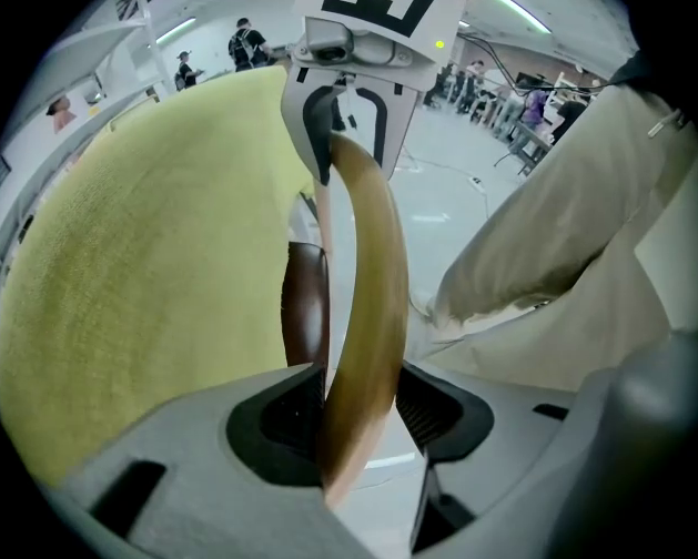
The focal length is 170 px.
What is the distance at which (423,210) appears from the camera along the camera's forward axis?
3.453 ft

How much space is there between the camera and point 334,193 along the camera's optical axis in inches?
43.93

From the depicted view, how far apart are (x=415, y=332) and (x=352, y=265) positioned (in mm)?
463

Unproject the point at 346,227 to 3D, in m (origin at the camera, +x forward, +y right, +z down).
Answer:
(0.992, -0.014, -0.314)

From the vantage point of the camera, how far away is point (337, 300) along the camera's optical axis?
826mm

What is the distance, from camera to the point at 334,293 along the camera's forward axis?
84.1 cm

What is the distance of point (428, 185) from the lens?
1.16m

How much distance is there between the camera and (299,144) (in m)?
0.12

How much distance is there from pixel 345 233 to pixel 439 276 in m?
0.59

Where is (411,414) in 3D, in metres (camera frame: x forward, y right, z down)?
(0.071, 0.032, 0.071)

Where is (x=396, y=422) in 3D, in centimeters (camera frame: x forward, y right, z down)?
(57.5, 20.0, 61.3)

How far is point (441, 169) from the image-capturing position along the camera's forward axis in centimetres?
126.3

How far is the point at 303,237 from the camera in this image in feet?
2.11

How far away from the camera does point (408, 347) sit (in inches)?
27.57
